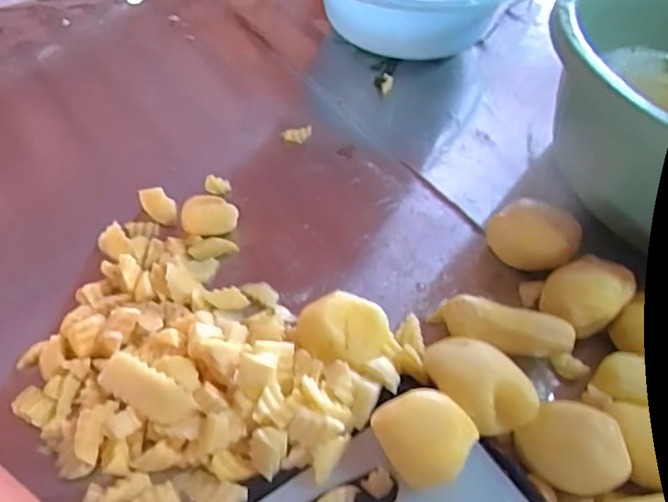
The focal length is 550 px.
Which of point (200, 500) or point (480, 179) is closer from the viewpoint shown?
point (200, 500)

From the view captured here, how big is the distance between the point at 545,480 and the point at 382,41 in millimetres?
504

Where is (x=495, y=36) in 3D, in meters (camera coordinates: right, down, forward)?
(0.220, -0.292, 0.751)

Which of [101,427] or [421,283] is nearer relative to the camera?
[101,427]

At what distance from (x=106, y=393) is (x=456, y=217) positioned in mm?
336

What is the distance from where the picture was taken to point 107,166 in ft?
7.707

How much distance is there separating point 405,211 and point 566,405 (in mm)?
238

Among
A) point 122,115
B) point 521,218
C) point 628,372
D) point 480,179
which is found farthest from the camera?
point 122,115

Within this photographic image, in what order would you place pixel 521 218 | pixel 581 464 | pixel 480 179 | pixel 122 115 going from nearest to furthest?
1. pixel 581 464
2. pixel 521 218
3. pixel 480 179
4. pixel 122 115

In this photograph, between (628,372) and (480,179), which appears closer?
(628,372)

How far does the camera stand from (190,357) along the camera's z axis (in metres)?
0.390

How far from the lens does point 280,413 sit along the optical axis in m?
0.361

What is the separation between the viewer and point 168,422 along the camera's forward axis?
36.8cm

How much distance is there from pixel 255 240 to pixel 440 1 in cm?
32.3

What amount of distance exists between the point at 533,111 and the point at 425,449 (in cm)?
44.6

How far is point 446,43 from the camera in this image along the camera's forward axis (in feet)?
2.131

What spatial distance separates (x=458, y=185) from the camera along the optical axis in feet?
1.840

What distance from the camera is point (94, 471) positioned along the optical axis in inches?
14.25

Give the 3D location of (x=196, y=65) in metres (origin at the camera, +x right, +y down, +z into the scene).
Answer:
(-0.475, -0.641, 1.911)

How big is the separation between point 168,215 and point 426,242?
9.28 inches

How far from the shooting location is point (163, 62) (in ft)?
6.436

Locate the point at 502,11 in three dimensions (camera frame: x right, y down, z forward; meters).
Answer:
(0.239, -0.339, 0.782)

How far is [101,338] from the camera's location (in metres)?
0.398
